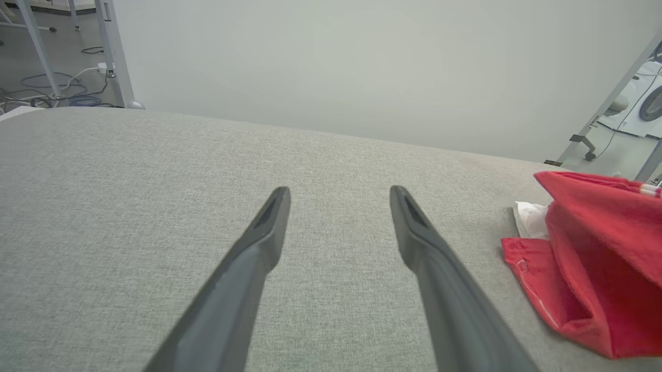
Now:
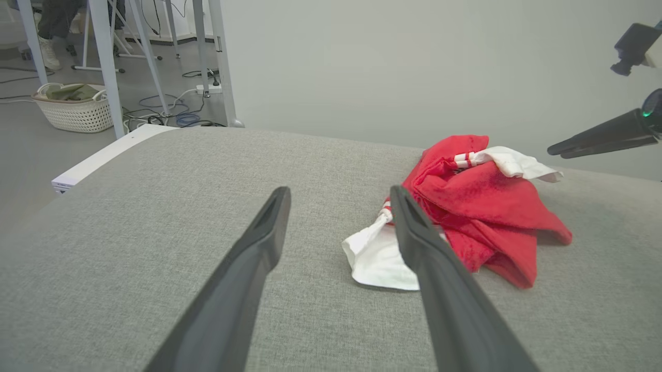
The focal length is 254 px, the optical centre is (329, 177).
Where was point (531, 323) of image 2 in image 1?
[397, 294]
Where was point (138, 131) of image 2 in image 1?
[7, 113]
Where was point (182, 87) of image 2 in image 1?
[80, 64]
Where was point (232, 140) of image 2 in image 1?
[108, 122]
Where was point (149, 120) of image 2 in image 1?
[33, 102]
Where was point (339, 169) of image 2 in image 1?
[231, 152]
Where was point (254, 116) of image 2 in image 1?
[156, 98]
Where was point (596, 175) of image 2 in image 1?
[480, 158]
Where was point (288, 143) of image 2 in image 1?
[178, 125]
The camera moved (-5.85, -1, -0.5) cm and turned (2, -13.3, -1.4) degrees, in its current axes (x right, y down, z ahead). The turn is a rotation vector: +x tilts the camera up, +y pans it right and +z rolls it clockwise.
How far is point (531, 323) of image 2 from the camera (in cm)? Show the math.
In image 1: (397, 294)
Lens distortion: too large to triangulate
Estimated depth ≈ 18.6 cm
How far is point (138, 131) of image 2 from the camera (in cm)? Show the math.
In image 1: (7, 113)
Lens distortion: too large to triangulate
Estimated depth ≈ 77.3 cm
